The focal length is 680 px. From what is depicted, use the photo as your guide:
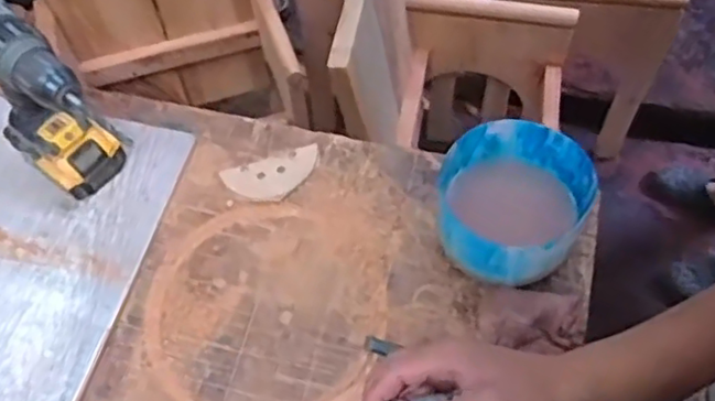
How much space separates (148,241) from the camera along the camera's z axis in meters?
0.809

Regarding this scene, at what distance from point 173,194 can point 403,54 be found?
77.7cm

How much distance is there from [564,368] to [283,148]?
49.4cm

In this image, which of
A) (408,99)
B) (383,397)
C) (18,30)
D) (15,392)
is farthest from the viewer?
(408,99)

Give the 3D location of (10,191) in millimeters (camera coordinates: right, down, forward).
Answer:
(-428, -11, 854)

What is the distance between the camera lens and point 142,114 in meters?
0.904

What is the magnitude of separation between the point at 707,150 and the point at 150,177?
1.803 metres

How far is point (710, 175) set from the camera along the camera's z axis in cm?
193.4

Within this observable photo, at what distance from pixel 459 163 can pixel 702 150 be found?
1.605 m

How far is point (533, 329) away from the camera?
28.10 inches

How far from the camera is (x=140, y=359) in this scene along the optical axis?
73.5 centimetres

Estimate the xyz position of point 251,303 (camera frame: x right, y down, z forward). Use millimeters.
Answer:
(-119, 116, 768)

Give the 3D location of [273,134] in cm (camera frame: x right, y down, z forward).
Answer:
(-10.7, -8.3, 87.6)

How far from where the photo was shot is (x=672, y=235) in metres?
1.837

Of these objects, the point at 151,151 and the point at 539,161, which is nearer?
the point at 539,161

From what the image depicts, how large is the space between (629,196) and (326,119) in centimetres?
88.2

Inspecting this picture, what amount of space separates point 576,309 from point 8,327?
2.024 ft

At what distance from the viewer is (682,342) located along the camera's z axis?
1.533ft

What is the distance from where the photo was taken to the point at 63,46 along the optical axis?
155.1cm

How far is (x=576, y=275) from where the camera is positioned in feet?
2.488

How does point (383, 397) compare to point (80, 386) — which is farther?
point (80, 386)

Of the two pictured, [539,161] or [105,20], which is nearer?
[539,161]

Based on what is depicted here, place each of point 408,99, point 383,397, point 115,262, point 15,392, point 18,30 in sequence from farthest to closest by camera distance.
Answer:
point 408,99
point 115,262
point 15,392
point 18,30
point 383,397
